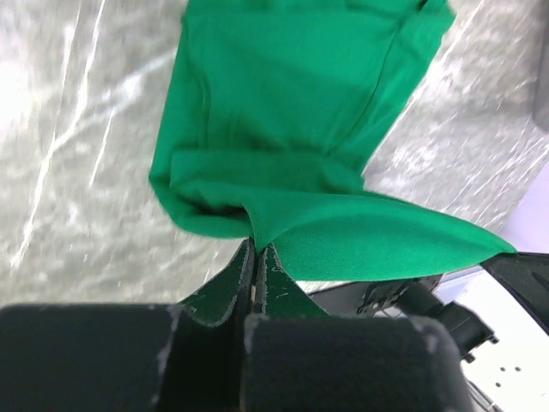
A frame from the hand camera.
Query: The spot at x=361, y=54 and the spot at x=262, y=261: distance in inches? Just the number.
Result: 9.3
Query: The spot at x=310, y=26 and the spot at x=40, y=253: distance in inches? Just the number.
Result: 10.7
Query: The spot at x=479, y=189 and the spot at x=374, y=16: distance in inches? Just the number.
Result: 15.6
